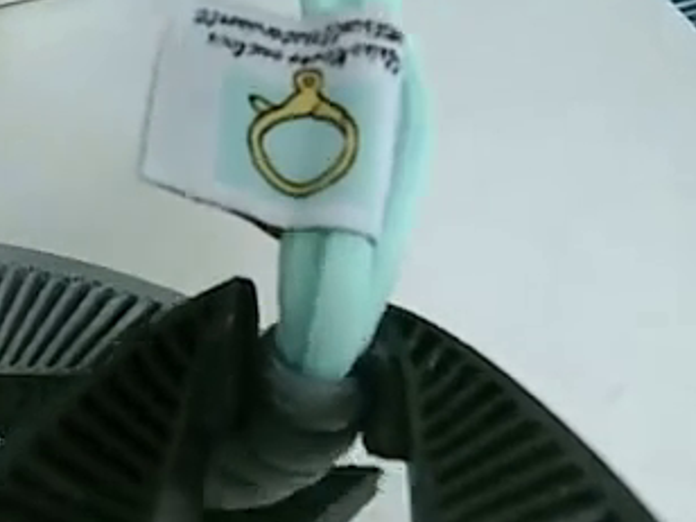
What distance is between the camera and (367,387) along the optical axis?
12.6 centimetres

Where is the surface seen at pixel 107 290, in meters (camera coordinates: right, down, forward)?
(-0.035, 0.004, 0.151)

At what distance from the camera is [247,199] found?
0.11 meters

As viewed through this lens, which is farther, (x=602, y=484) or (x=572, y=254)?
(x=572, y=254)

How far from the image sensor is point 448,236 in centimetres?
47.9

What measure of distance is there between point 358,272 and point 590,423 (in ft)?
1.16

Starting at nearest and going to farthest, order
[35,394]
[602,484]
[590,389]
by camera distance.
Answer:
1. [602,484]
2. [35,394]
3. [590,389]

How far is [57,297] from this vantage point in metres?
0.15

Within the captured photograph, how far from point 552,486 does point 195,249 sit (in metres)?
0.36

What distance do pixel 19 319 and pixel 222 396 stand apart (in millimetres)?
42

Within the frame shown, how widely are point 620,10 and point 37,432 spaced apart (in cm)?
53.7

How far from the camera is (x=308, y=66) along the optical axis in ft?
0.38

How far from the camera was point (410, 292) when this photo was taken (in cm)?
46.1

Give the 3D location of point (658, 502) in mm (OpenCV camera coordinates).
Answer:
(128, 99, 433)

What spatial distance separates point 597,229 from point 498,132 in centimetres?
7.0

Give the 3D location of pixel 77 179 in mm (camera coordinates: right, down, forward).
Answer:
(-121, -37, 456)

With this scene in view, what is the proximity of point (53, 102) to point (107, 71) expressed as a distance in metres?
0.03

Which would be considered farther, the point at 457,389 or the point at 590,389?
the point at 590,389

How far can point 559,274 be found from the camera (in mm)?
481

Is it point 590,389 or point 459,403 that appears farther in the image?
point 590,389

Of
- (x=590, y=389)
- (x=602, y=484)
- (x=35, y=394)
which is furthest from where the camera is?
(x=590, y=389)

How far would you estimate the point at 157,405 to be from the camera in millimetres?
110

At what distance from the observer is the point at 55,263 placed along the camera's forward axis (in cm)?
15.3
